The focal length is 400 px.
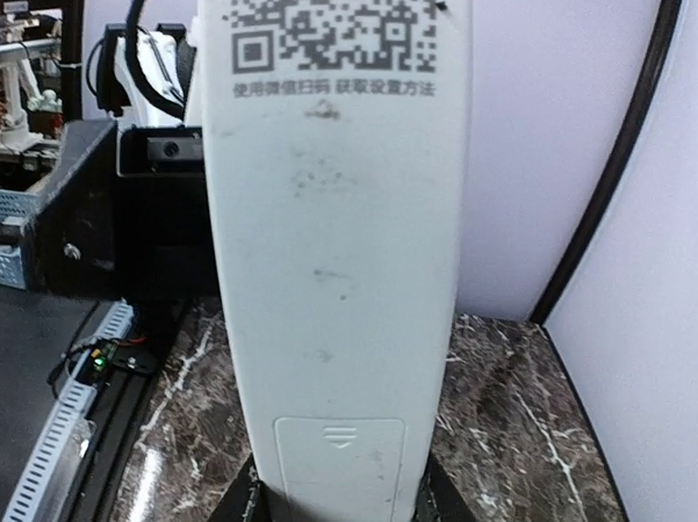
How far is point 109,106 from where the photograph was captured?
38.1 centimetres

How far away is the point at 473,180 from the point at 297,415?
66.6 centimetres

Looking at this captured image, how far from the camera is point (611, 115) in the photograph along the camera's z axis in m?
0.600

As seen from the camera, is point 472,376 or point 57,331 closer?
point 57,331

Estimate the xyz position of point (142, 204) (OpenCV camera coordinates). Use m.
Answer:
(-0.080, -0.022, 0.139)

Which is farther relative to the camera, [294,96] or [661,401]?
[661,401]

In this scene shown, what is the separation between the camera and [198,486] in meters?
0.385

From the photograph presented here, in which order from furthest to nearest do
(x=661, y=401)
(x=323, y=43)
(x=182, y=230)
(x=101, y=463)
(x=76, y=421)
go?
(x=661, y=401) → (x=76, y=421) → (x=101, y=463) → (x=182, y=230) → (x=323, y=43)

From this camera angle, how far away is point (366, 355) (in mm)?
66

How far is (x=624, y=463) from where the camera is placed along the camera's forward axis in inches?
19.14

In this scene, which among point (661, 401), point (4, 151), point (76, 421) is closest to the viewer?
point (76, 421)

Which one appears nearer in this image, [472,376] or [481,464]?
[481,464]

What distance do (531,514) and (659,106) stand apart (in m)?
0.706

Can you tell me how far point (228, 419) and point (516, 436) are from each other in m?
0.427

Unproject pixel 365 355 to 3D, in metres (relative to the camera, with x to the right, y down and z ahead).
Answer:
(0.003, 0.016, 0.066)

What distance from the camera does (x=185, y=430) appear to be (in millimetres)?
443

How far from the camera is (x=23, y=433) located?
0.354 m

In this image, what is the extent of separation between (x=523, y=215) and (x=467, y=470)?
0.475 metres

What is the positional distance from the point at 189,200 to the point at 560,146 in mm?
689

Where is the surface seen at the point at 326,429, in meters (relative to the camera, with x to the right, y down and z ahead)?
(-0.004, 0.033, 0.072)

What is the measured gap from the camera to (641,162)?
58.2 cm

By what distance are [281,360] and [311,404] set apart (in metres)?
0.011

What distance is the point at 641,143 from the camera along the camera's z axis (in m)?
0.583
